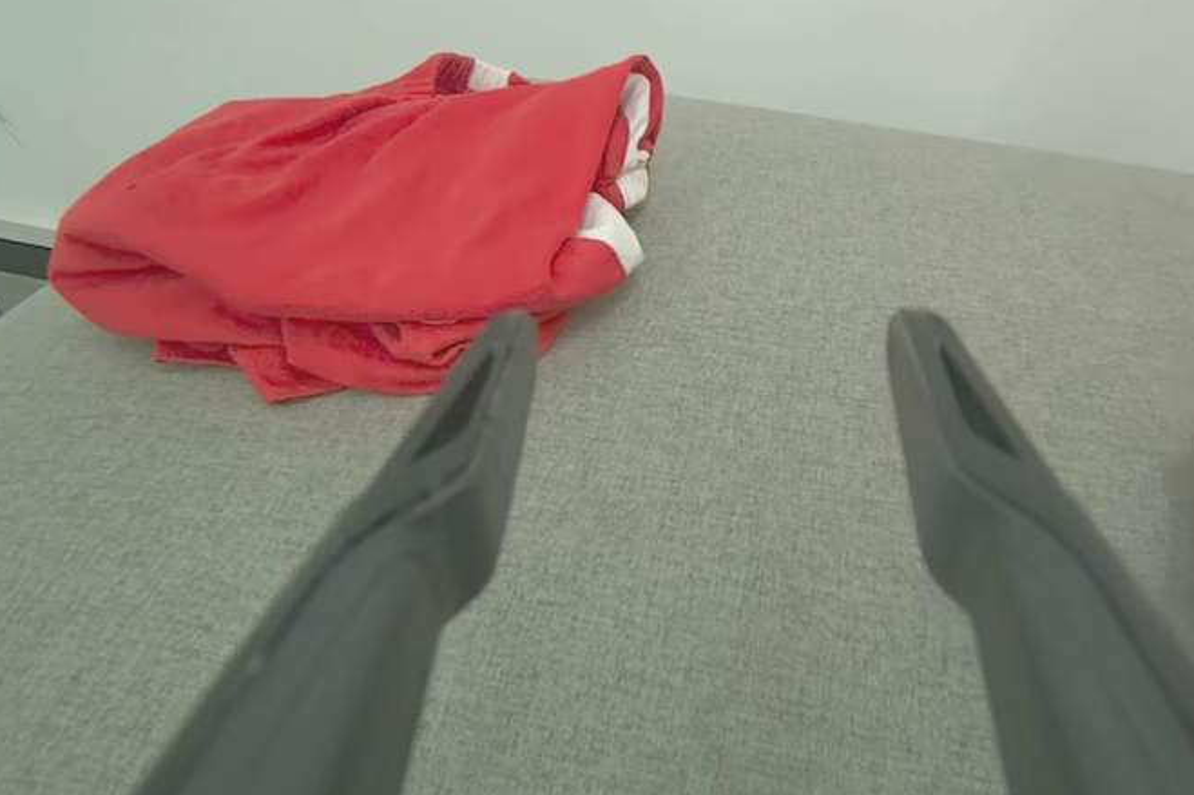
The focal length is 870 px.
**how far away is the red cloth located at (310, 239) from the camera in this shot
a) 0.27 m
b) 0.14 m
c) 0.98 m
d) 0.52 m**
a) 0.27 m

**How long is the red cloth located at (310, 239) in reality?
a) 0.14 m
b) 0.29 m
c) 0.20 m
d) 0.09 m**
c) 0.20 m

